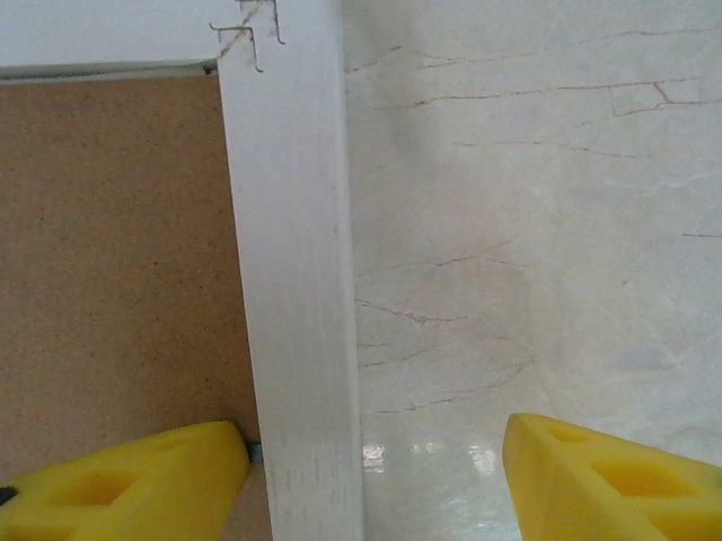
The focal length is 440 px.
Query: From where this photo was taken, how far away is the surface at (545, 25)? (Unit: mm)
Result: The camera is 85 mm from the surface at (545, 25).
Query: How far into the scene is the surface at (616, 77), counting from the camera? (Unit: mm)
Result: 88 mm or so.
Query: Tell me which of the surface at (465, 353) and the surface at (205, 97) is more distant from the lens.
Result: The surface at (465, 353), by depth.
